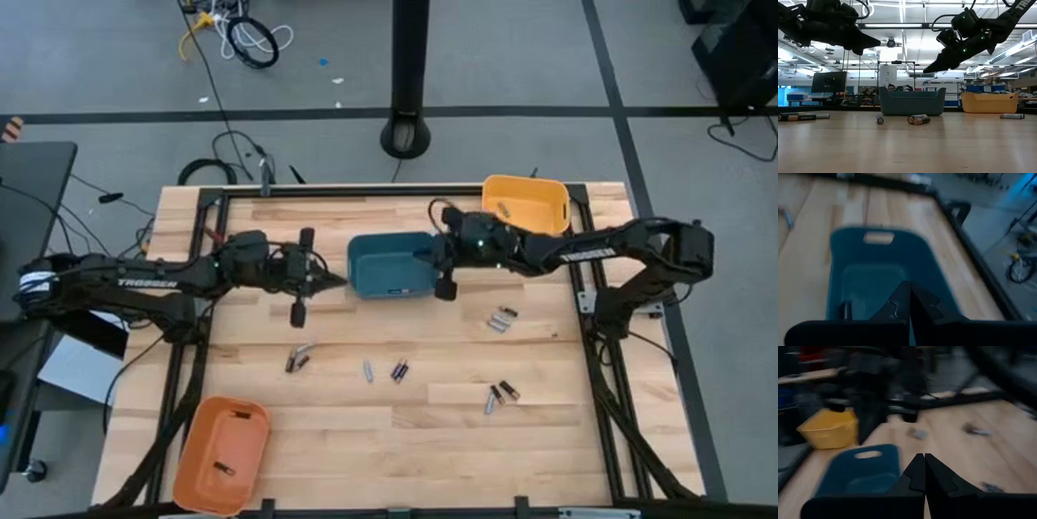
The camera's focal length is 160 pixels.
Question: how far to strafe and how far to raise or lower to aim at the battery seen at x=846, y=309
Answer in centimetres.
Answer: 7.5 centimetres left, then 8.4 centimetres down

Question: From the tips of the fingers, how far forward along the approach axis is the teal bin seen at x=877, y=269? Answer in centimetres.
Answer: around 15.9 centimetres

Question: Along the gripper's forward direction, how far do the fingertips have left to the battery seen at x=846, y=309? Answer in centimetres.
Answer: around 8.0 centimetres

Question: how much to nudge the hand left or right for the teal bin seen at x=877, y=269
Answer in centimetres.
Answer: 3.8 centimetres left

